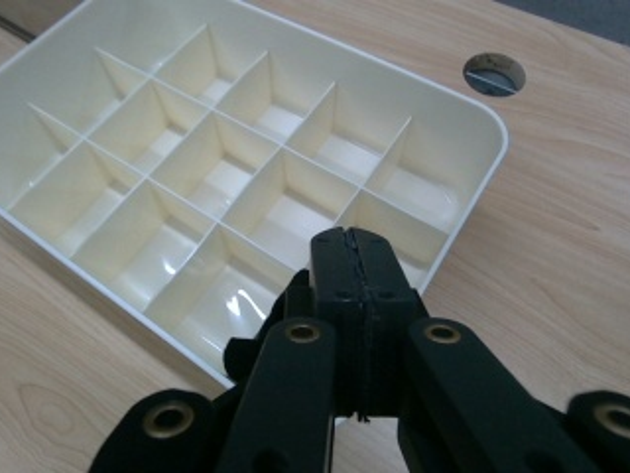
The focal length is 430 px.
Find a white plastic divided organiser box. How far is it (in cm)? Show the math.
Position in the image: (319, 133)
Edges: (110, 296), (308, 31)
Apparent size = √((308 - 110)² + (296 - 31)²) = 331 px
Real size ≈ 21.5 cm
Distance = focal length · real size / apparent size = 430 · 21.5 / 331 = 27.9 cm
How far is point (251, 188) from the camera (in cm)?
26.2
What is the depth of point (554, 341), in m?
0.256
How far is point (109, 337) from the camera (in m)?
0.269
